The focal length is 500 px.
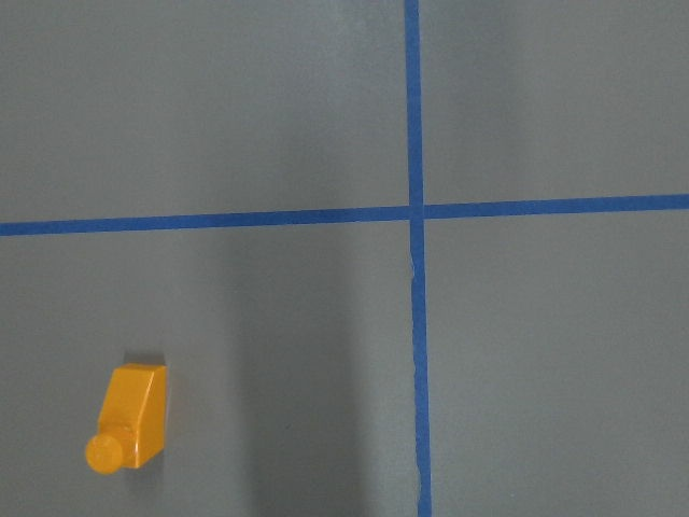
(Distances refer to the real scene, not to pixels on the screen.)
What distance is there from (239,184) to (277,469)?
210 mm

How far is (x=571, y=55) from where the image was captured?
0.334 metres

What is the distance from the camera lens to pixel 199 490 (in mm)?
373

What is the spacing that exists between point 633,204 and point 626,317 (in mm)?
76

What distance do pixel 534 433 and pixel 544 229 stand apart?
14.1cm

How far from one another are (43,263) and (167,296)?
0.339 ft

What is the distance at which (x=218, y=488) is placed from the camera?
37.1 centimetres

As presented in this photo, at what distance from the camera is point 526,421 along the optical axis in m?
0.345

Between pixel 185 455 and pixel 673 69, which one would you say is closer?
pixel 673 69

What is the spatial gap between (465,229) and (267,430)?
20.4 centimetres

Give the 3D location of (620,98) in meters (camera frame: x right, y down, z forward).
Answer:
(0.183, -0.106, 0.332)

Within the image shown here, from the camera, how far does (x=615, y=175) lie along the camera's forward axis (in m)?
0.334

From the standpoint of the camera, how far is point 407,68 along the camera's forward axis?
34.7 centimetres

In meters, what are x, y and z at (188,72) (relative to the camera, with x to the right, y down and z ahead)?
(-0.115, -0.135, 0.366)

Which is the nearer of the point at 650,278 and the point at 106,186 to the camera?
the point at 650,278

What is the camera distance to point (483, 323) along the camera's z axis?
0.346 metres

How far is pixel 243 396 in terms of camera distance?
367mm

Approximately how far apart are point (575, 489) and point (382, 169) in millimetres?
259

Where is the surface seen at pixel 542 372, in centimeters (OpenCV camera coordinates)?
(13.5, 7.9, 34.3)

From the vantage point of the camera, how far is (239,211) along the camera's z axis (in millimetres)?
364
